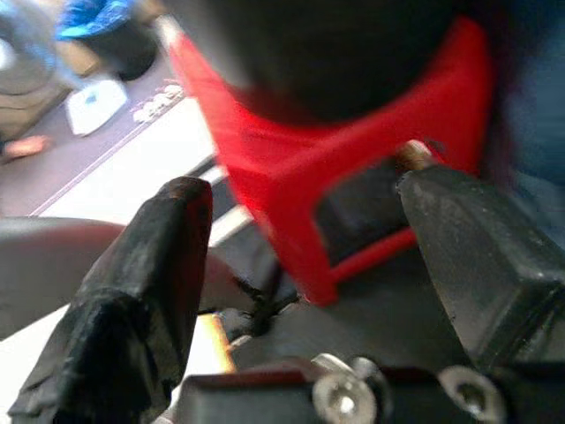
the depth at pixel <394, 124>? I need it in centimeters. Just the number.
29.1
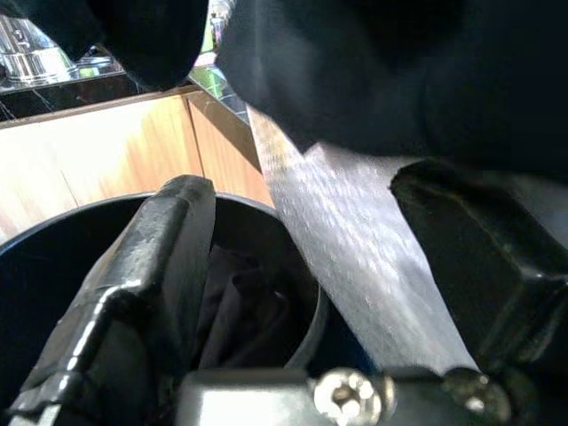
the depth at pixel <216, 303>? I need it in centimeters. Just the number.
29.6
